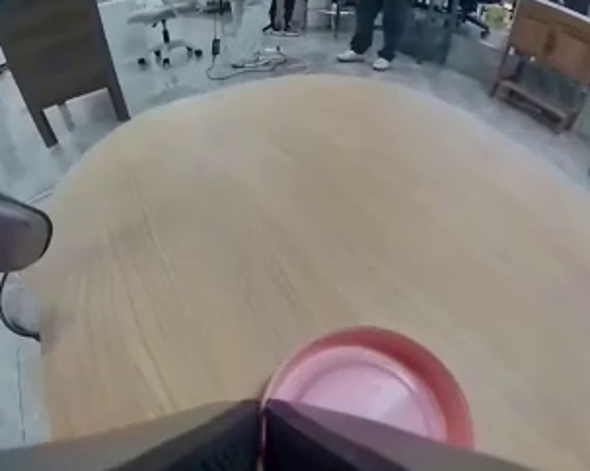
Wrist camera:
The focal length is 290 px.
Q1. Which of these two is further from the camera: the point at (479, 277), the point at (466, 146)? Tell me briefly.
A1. The point at (466, 146) is more distant.

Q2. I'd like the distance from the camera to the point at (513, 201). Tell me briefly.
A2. I'd estimate 23.1 centimetres.

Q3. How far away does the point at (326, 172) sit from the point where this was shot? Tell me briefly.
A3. About 24.0 centimetres from the camera.

